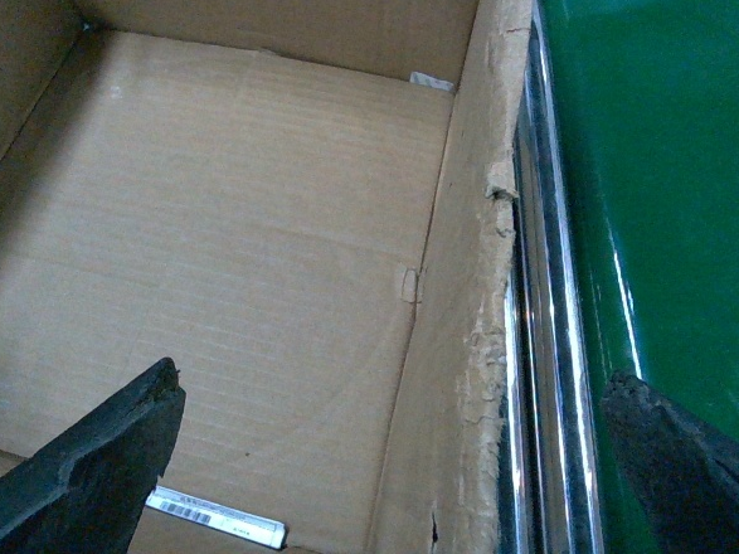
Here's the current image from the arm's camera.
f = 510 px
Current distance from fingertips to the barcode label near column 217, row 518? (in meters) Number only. 0.197
